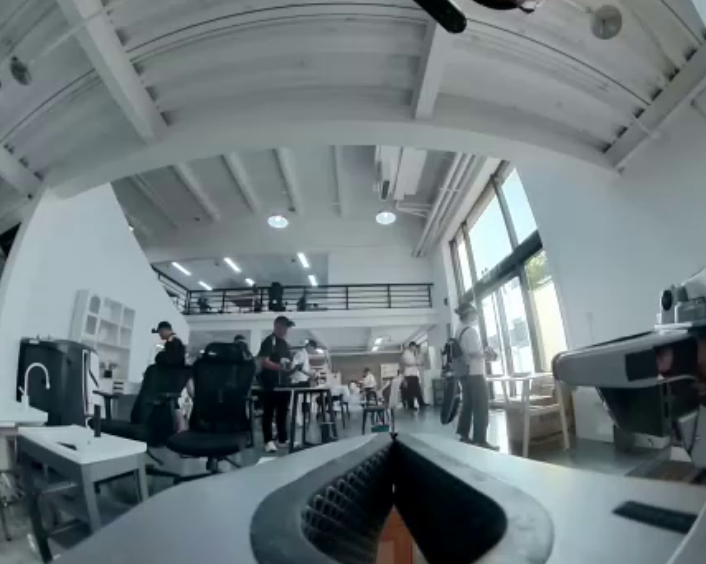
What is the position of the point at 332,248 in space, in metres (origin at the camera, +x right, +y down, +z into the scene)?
(-0.660, -1.078, 8.009)

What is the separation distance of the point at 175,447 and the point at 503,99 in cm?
334.5

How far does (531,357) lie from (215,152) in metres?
4.859

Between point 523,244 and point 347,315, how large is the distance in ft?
16.172

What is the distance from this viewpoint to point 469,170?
5.011m

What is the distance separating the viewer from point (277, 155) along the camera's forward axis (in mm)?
6138

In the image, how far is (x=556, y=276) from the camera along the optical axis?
2.614 m

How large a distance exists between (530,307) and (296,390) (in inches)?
150.24

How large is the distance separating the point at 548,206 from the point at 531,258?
1.122 metres

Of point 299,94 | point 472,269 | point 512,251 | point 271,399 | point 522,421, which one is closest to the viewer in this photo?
point 299,94

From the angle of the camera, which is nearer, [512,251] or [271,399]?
[271,399]

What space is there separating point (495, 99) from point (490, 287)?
13.356 feet

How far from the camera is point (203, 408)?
5.766 feet

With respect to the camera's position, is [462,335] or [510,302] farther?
[510,302]

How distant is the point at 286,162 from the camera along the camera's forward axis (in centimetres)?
630.9

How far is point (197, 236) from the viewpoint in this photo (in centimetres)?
803.7

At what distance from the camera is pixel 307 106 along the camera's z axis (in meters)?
1.567

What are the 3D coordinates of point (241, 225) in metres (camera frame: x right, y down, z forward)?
(-3.718, -1.929, 8.186)

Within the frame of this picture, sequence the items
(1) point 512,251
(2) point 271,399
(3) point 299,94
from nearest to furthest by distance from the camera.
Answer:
(3) point 299,94
(2) point 271,399
(1) point 512,251

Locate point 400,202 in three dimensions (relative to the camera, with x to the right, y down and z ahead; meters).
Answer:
(1.293, -2.305, 6.949)

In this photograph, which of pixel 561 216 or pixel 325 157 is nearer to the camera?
pixel 561 216

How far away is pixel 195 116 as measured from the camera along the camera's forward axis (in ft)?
5.302

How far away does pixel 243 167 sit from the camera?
258.80 inches
